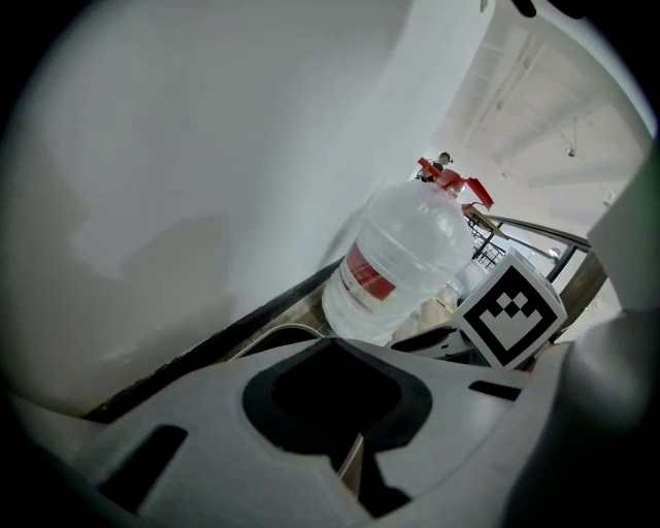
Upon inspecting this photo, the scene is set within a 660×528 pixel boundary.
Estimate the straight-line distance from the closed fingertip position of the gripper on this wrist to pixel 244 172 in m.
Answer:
0.161

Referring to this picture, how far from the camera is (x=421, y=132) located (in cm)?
41.1

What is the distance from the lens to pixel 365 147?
0.795 ft

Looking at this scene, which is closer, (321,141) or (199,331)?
(321,141)

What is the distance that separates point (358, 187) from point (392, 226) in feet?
0.394

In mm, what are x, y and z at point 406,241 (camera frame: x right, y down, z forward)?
(158, -45, 291)

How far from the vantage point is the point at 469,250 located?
0.940 ft

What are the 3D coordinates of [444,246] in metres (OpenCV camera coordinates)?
(0.235, -0.035, 0.269)

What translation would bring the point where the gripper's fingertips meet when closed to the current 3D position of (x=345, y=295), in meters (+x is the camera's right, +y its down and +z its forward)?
(0.040, 0.030, 0.298)

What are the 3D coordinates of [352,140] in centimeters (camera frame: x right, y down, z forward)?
(3.7, -19.2, 20.3)

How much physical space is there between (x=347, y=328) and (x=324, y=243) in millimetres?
242

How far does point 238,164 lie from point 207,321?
0.741 ft

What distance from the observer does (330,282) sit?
48.8cm

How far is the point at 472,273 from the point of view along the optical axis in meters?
1.205

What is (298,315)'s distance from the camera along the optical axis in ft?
1.534

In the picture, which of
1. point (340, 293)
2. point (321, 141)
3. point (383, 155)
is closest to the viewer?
point (321, 141)

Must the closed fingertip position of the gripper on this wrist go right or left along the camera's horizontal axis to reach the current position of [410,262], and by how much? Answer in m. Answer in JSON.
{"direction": "right", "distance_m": 0.160}

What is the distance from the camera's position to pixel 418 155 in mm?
583

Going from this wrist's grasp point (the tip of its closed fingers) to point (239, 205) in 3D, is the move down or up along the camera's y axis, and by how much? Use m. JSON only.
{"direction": "up", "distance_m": 0.113}

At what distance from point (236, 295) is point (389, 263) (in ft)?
0.976

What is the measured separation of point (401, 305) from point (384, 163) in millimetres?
367

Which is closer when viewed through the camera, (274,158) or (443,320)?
(274,158)

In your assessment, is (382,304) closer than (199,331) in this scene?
No

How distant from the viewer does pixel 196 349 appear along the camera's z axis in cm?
20.4

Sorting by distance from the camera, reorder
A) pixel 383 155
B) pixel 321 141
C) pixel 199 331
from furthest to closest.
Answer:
pixel 383 155, pixel 199 331, pixel 321 141

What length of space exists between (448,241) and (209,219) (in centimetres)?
38.1

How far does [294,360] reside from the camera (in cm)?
7.6
